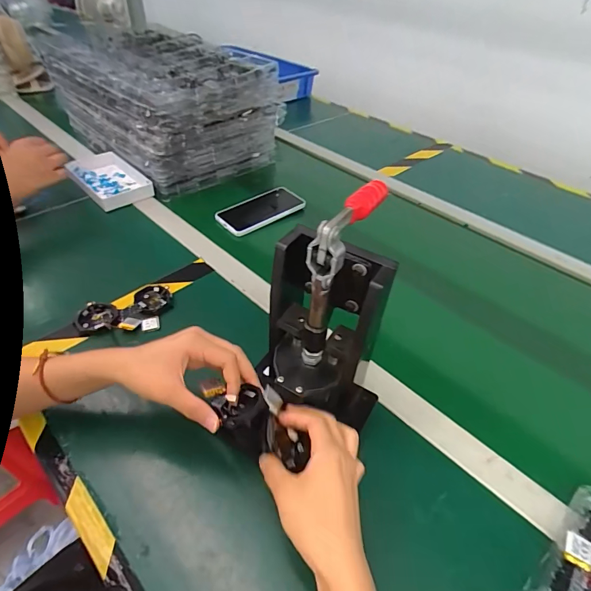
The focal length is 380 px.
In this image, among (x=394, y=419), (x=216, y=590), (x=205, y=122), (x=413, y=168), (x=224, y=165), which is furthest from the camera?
(x=413, y=168)

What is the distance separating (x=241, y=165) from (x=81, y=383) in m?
0.598

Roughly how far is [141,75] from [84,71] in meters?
0.111

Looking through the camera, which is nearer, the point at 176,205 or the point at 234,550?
the point at 234,550

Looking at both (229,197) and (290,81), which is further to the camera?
(290,81)

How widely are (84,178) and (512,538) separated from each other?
871mm

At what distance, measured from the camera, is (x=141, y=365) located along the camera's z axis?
34.6cm

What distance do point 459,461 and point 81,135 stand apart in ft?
3.200

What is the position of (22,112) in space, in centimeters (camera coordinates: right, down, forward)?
(-72.1, -48.4, 100.3)

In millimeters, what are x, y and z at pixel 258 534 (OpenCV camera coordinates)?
(-33, 214, 339)

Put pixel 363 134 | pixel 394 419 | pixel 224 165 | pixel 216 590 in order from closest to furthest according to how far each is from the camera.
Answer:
pixel 216 590 → pixel 394 419 → pixel 224 165 → pixel 363 134

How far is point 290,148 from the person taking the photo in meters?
0.930

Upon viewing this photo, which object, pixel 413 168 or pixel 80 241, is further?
pixel 413 168

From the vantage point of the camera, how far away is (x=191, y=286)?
56.4cm

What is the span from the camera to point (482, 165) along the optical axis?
3.212 ft

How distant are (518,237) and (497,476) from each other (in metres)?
0.489

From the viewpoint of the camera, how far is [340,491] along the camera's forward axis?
27.8 cm

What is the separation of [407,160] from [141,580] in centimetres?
93.6

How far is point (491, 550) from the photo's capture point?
335 millimetres

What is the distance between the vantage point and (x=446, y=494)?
370mm

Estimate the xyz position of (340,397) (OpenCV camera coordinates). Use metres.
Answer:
(0.050, 0.113, 0.421)

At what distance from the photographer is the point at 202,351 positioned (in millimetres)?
352

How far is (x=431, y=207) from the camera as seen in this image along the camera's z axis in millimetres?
770
